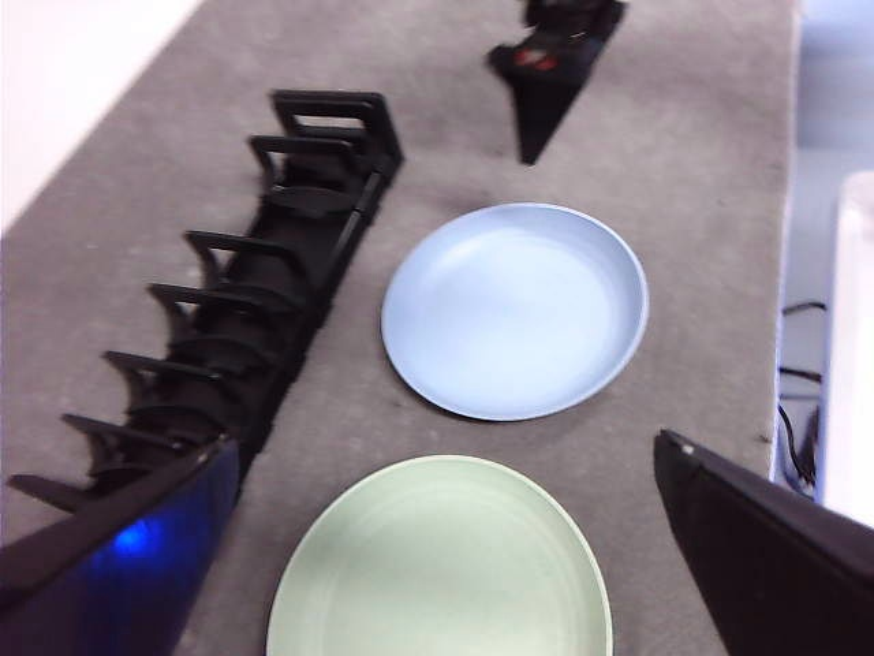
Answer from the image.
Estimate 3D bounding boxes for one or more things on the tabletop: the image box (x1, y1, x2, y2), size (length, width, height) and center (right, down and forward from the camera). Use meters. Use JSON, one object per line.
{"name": "light blue plate", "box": [381, 204, 649, 421], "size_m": [0.190, 0.189, 0.017], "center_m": [0.058, -0.016, 0.482]}

